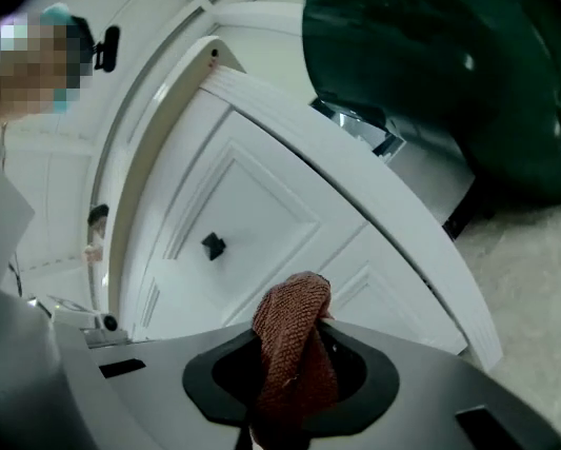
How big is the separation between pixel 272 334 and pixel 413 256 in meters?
0.17

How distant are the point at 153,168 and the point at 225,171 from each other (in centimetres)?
17.1

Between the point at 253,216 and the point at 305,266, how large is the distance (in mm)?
87

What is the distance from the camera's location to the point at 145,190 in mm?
256

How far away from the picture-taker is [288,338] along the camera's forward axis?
0.06 metres

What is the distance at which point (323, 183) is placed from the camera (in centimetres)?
16.4

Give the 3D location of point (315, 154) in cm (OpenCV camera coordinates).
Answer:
(3.7, -7.7, 16.4)

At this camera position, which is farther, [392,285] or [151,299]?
[151,299]

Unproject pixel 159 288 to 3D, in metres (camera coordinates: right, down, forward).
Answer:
(-0.243, 0.120, 0.261)

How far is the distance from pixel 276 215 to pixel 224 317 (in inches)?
6.87

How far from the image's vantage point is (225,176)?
204mm

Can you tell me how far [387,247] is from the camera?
0.484ft

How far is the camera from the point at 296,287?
0.254ft

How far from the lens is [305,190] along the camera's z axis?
17.1cm

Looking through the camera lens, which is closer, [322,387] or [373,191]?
[322,387]

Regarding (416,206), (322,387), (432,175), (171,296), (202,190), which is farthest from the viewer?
(432,175)

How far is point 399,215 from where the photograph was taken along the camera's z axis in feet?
0.47
